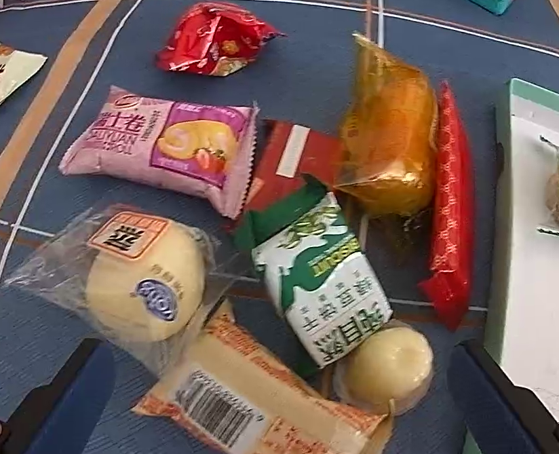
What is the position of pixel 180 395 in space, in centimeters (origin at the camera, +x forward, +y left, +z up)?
(15.1, 3.9, -6.7)

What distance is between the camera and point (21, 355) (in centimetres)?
18.4

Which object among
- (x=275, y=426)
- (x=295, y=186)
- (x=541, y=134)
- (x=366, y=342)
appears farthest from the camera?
(x=541, y=134)

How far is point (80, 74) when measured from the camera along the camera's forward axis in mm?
267

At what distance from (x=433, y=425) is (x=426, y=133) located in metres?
0.140

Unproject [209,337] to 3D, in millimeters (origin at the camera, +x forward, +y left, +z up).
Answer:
(165, 29, -45)

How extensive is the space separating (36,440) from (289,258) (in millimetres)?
113

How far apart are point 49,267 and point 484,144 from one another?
0.823 feet

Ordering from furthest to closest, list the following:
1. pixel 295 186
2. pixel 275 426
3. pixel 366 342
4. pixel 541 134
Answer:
1. pixel 541 134
2. pixel 295 186
3. pixel 366 342
4. pixel 275 426

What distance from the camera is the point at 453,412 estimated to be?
0.569 ft

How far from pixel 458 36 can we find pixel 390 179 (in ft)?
0.613

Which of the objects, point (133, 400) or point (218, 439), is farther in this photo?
point (133, 400)

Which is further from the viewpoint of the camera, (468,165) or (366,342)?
(468,165)

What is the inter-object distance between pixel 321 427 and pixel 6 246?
202 mm

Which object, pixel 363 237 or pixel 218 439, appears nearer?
pixel 218 439

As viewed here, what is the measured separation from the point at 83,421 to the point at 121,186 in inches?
6.53

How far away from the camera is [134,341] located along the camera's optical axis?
15.6 cm

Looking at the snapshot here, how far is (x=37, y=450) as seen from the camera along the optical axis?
6.1 cm

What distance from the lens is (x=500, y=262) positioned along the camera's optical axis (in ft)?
0.629

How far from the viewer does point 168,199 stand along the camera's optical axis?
0.223 m

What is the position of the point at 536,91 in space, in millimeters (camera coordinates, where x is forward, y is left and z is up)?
(225, -169, 89)

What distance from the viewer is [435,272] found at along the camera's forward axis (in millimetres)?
157

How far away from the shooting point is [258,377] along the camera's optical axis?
5.92 inches
